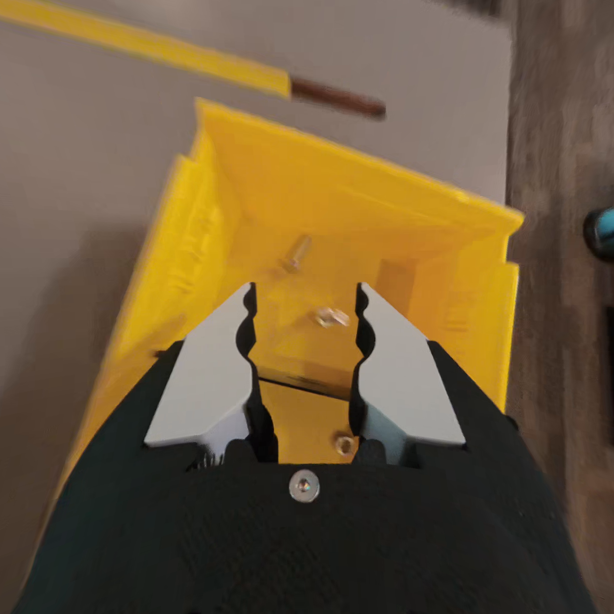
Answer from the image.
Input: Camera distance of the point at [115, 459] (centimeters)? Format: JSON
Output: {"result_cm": 5.8}
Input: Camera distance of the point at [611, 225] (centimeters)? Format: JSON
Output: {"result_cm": 115.2}
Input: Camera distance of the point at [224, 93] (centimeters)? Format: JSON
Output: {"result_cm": 26.1}
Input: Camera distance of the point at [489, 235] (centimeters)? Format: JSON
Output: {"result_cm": 18.8}
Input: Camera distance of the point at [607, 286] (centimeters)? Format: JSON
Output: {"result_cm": 115.6}
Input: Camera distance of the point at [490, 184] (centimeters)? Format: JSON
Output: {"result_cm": 29.8}
